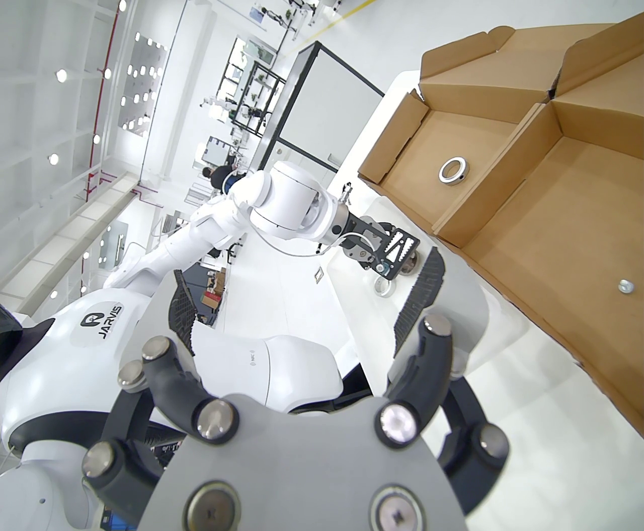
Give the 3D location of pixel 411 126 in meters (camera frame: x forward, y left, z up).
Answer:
(0.552, -0.247, 0.312)

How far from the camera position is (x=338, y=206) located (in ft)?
1.199

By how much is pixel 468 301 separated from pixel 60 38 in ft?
19.453

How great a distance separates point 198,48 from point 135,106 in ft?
6.279

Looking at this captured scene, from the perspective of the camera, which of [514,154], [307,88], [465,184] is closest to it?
[514,154]

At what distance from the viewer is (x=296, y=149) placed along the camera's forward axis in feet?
3.305

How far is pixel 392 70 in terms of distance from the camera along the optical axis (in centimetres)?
210.0

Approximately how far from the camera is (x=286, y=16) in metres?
4.613

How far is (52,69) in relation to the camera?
131.33 inches

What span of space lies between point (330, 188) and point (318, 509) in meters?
0.905

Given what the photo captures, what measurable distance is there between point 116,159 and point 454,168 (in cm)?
734.6

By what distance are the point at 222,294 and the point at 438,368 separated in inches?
232.08

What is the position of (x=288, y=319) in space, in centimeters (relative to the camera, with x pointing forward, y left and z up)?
(248.0, 20.0, -63.3)

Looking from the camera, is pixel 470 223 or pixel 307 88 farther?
pixel 307 88

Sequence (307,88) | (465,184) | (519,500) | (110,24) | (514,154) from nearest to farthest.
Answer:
(519,500)
(514,154)
(465,184)
(307,88)
(110,24)

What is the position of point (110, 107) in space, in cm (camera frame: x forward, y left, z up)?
(483.4, 407.8, 315.0)

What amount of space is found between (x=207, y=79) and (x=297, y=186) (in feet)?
21.445

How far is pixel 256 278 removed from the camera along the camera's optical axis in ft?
12.866

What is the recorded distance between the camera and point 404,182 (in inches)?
21.38

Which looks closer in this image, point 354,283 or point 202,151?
point 354,283

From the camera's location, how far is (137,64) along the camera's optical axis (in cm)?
482.4

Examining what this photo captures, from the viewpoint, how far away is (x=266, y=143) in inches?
40.27

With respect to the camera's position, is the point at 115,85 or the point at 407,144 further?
the point at 115,85
